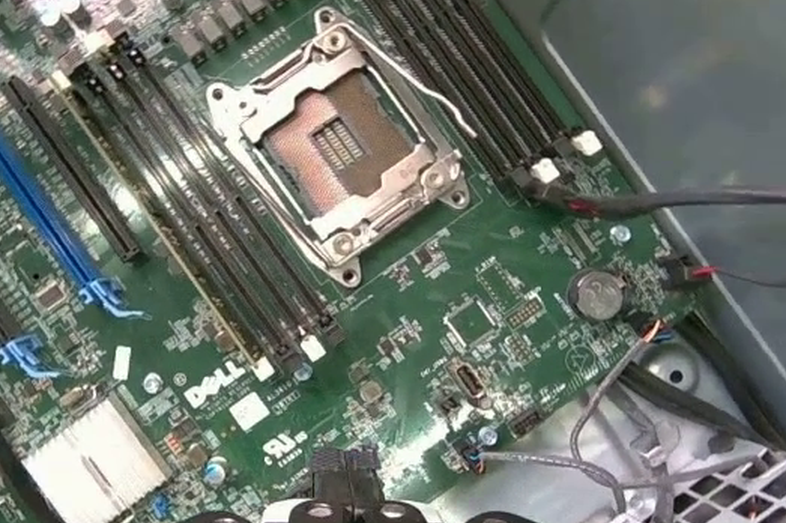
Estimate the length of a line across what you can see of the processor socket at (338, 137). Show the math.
True span ≈ 8.3 cm
Edges: (284, 62), (401, 224)
Span in the image = √((401 - 284)² + (224 - 62)²) = 200 px
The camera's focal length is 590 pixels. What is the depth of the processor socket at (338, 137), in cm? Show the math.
Depth = focal length · true span / span in the image = 590 · 8.3 / 200 = 24.5 cm
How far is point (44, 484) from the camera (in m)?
0.234
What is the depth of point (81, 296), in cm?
23.5
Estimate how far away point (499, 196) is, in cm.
24.8
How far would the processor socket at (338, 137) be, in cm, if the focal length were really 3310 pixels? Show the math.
Depth = focal length · true span / span in the image = 3310 · 8.3 / 200 = 137.4 cm
